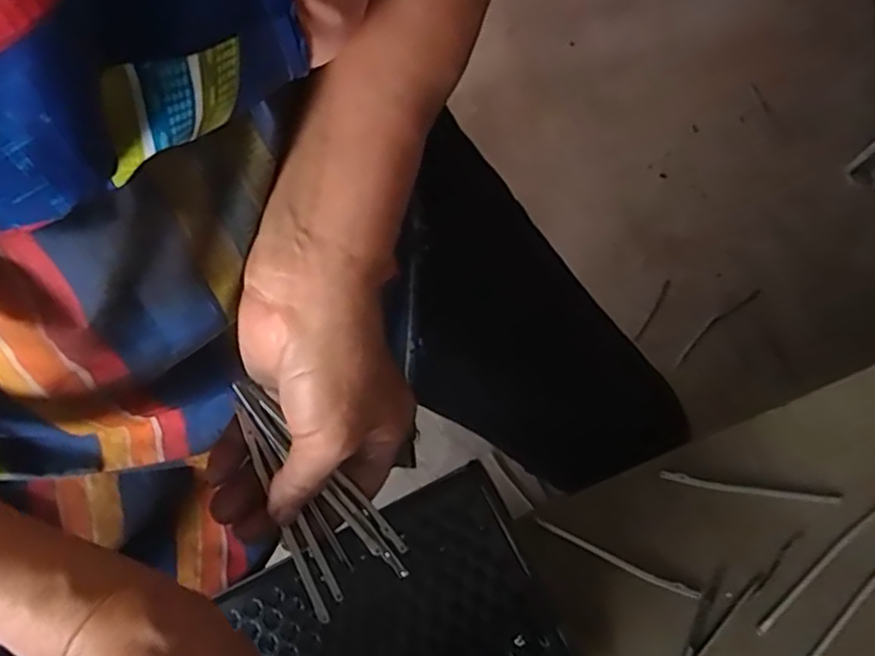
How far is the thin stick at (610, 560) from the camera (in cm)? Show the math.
Opposite edges: (535, 522), (701, 598)
Physical size: about 11.2 cm
Size in the image = sqrt((701 - 535)^2 + (598 - 522)^2) = 183 px
Focal length: about 690 px
Distance = focal length * physical size / size in the image = 690 * 11.2 / 183 = 42.2 cm
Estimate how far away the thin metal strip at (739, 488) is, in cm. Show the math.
Opposite edges: (659, 476), (841, 502)
Physical size: about 11.4 cm
Size in the image = sqrt((841 - 659)^2 + (502 - 476)^2) = 184 px
Distance = focal length * physical size / size in the image = 690 * 11.4 / 184 = 42.8 cm
